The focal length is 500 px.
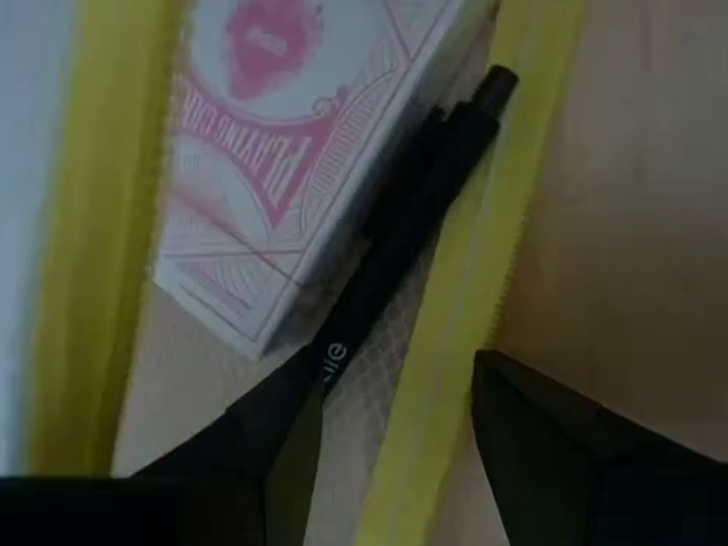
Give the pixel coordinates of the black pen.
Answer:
[406, 229]

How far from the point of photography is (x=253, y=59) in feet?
0.377

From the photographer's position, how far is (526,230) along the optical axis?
0.108 meters

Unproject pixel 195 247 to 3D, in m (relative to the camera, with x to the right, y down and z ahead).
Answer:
(-0.041, -0.006, 0.119)

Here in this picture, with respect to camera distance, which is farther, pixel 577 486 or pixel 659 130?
pixel 659 130

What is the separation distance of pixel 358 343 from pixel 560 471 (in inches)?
2.23

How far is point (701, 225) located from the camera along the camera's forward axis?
9.9 centimetres

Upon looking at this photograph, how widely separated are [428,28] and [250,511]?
0.095 meters

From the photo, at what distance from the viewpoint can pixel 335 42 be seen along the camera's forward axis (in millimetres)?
109

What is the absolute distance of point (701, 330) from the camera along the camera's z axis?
0.328 feet

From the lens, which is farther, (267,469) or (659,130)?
(659,130)

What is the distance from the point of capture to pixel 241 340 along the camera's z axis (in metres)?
0.116

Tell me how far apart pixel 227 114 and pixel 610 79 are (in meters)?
0.083

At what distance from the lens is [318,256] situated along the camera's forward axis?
11.1 cm

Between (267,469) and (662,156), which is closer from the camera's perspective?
(267,469)

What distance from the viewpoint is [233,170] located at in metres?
0.116

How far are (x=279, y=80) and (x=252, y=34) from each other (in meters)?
0.014

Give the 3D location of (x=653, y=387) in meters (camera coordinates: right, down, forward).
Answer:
(0.058, 0.023, 0.103)
